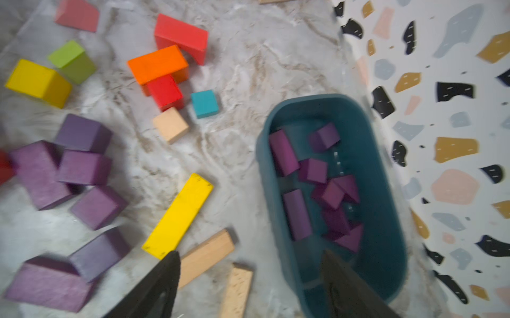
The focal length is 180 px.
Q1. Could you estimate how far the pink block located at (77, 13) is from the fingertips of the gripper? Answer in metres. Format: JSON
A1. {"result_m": 0.302}

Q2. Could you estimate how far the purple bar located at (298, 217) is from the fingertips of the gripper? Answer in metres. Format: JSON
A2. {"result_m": 0.159}

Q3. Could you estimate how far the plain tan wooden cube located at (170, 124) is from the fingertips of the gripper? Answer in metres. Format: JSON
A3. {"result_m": 0.171}

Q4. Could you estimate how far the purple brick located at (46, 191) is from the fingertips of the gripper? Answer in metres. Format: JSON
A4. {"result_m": 0.210}

